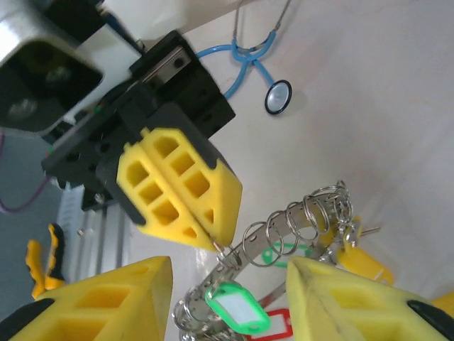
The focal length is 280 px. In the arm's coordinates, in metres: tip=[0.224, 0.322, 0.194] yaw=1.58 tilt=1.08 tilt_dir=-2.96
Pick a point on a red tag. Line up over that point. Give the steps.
Red tag: at (281, 327)
Going straight down, the gripper lands at: (294, 321)
Gap right in the image ≈ -0.012 m
Gap up in the image ≈ -0.004 m
Image right, in the arm's axes = (cos(yaw), sin(yaw)) = (cos(1.58), sin(1.58)) = (-0.009, 1.000)
Image up, in the arm's axes = (-sin(yaw), cos(yaw)) = (-1.000, -0.009)
Move = gap right × image right + gap up × image up = -0.012 × (-0.009, 1.000) + (-0.004) × (-1.000, -0.009) = (0.004, -0.012) m
Goal = tip + move = (0.224, 0.322) + (0.004, -0.012) = (0.228, 0.310) m
Distance to move = √(0.004² + (-0.012)²) = 0.013 m
Lined up to begin with (within 0.02 m)? 0.013 < 0.02, so yes
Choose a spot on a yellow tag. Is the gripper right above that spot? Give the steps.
Yellow tag: at (362, 263)
Going straight down, the gripper lands at: (294, 321)
Gap right in the image ≈ 0.064 m
Gap up in the image ≈ 0.042 m
Image right, in the arm's axes = (cos(yaw), sin(yaw)) = (cos(1.58), sin(1.58)) = (-0.009, 1.000)
Image up, in the arm's axes = (-sin(yaw), cos(yaw)) = (-1.000, -0.009)
Move = gap right × image right + gap up × image up = 0.064 × (-0.009, 1.000) + 0.042 × (-1.000, -0.009) = (-0.043, 0.064) m
Goal = tip + move = (0.224, 0.322) + (-0.043, 0.064) = (0.181, 0.386) m
Distance to move = √((-0.043)² + 0.064²) = 0.077 m
Lined up (within 0.02 m)? 0.077 ≥ 0.02, so no
